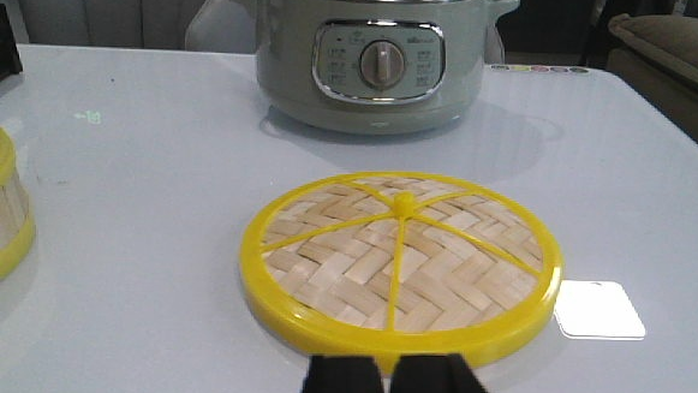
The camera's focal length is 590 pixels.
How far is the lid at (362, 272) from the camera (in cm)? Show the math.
Real size ~ 20.6 cm
Edges: (242, 272), (561, 272)
Size in pixels = 561 - 242 = 319 px
Distance = focal length * real size / size in pixels = 590 * 20.6 / 319 = 38.1 cm
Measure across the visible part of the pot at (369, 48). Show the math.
Real size ~ 22.7 cm
Edges: (256, 49), (483, 49)
Size in pixels = 483 - 256 = 227 px
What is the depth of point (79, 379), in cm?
31.6
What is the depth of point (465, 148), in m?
0.598
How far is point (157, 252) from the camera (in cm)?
41.7
